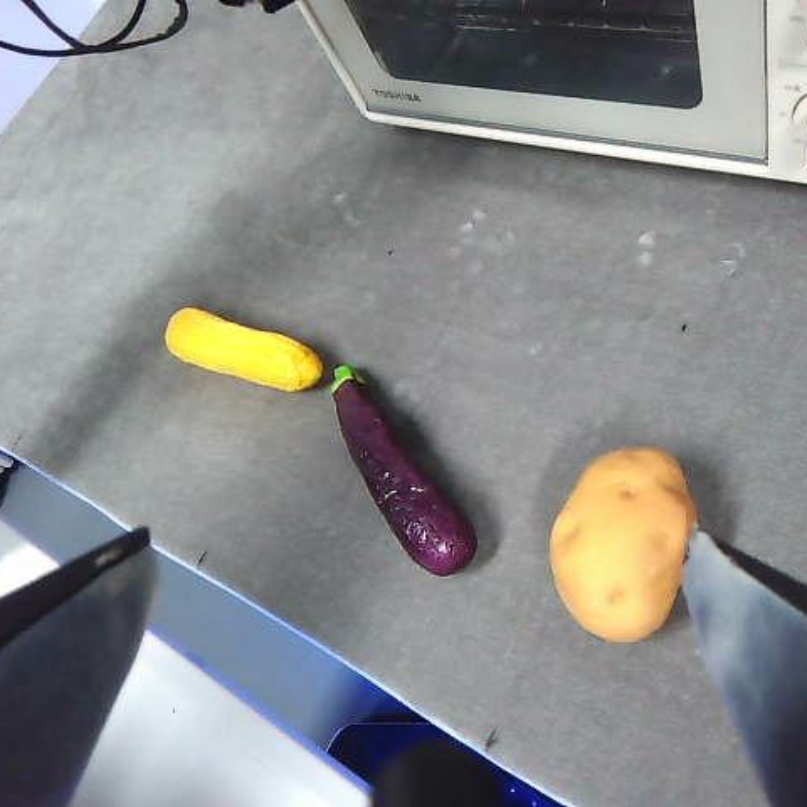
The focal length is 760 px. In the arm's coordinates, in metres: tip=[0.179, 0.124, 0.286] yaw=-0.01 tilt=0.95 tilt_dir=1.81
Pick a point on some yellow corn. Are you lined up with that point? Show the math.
Yellow corn: pixel (244, 348)
Spot straight below the gripper: (606, 744)
Offset right in the picture ~ -0.210 m
Offset up in the picture ~ 0.247 m
Picture right, in the arm's axes = (cos(yaw), sin(yaw)) = (cos(-0.01), sin(-0.01)) = (1.000, -0.010)
Picture up, in the arm's axes = (-sin(yaw), cos(yaw)) = (0.010, 1.000)
Move = offset right * picture right + offset up * picture up = -0.210 * (1.000, -0.010) + 0.247 * (0.010, 1.000) = (-0.208, 0.249) m
New position = tip + move = (0.179, 0.124) + (-0.208, 0.249) = (-0.029, 0.373) m
Distance to move = sqrt((-0.208)**2 + 0.249**2) = 0.324 m
Lined up (within 0.02 m)? 0.324 >= 0.02, so no
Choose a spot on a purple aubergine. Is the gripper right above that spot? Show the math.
Purple aubergine: pixel (402, 479)
Spot straight below the gripper: (606, 744)
Offset right in the picture ~ -0.092 m
Offset up in the picture ~ 0.132 m
Picture right, in the arm's axes = (cos(yaw), sin(yaw)) = (cos(-0.01), sin(-0.01)) = (1.000, -0.010)
Picture up, in the arm's axes = (-sin(yaw), cos(yaw)) = (0.010, 1.000)
Move = offset right * picture right + offset up * picture up = -0.092 * (1.000, -0.010) + 0.132 * (0.010, 1.000) = (-0.091, 0.133) m
New position = tip + move = (0.179, 0.124) + (-0.091, 0.133) = (0.088, 0.257) m
Distance to move = sqrt((-0.091)**2 + 0.133**2) = 0.161 m
Lined up (within 0.02 m)? 0.161 >= 0.02, so no
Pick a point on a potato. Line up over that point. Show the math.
Potato: pixel (624, 542)
Spot straight below the gripper: (606, 744)
Offset right in the picture ~ 0.024 m
Offset up in the picture ~ 0.075 m
Picture right, in the arm's axes = (cos(yaw), sin(yaw)) = (cos(-0.01), sin(-0.01)) = (1.000, -0.010)
Picture up, in the arm's axes = (-sin(yaw), cos(yaw)) = (0.010, 1.000)
Move = offset right * picture right + offset up * picture up = 0.024 * (1.000, -0.010) + 0.075 * (0.010, 1.000) = (0.025, 0.075) m
New position = tip + move = (0.179, 0.124) + (0.025, 0.075) = (0.204, 0.199) m
Distance to move = sqrt(0.025**2 + 0.075**2) = 0.079 m
Already lined up (within 0.02 m)? 0.079 >= 0.02, so no
